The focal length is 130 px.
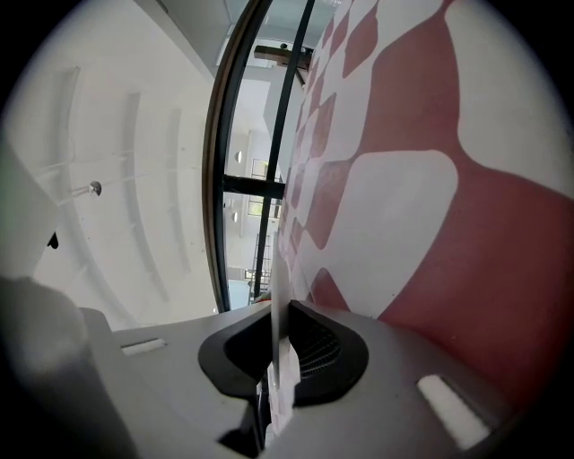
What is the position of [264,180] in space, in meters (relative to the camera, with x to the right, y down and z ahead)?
(-0.083, -0.174, 0.447)

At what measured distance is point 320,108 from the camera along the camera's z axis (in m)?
0.158

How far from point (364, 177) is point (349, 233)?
3.9cm

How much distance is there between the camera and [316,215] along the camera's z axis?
152 millimetres

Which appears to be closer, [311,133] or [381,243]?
[381,243]

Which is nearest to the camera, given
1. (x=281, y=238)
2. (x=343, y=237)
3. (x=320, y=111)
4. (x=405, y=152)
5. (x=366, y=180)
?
(x=405, y=152)

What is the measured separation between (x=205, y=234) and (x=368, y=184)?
560mm

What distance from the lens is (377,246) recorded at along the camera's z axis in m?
0.066

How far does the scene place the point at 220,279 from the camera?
0.592 meters

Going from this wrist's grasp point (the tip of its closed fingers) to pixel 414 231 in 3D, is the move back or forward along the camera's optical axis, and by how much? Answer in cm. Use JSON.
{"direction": "back", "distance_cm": 6.2}

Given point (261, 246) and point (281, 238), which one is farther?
point (261, 246)

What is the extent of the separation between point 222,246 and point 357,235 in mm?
552

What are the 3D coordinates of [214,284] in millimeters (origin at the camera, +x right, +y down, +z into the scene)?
(-364, 265, 599)

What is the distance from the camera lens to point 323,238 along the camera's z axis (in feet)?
0.426

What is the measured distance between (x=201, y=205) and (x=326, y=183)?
47.1cm

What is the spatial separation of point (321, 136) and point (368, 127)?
0.095 metres

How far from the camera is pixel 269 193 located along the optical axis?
465 millimetres

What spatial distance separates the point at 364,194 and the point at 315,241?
7.9 centimetres

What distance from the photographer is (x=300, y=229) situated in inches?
8.05

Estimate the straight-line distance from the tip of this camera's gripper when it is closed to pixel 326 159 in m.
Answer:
0.143

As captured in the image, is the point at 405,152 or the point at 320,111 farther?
the point at 320,111

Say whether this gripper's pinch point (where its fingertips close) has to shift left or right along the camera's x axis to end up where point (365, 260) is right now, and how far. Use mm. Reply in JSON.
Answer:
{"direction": "right", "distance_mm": 52}

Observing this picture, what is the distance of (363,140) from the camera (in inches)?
3.04

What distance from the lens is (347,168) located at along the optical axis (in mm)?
97

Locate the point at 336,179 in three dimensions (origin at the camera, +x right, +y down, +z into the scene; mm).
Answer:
(43, -46, 113)

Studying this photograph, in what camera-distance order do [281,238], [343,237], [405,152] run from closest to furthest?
1. [405,152]
2. [343,237]
3. [281,238]

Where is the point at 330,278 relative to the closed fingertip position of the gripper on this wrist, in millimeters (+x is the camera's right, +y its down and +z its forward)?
(42, -13, 2)
